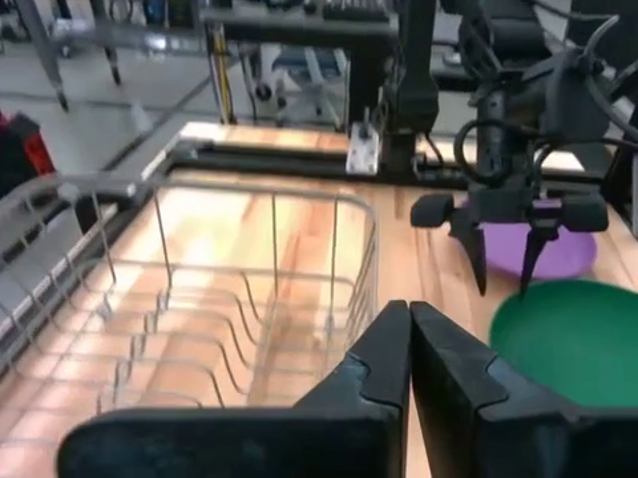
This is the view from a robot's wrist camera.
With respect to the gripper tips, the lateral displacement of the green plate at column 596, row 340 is 0.232 meters right.
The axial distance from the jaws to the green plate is 0.302 meters.
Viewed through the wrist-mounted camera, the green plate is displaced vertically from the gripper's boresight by 0.201 meters down.
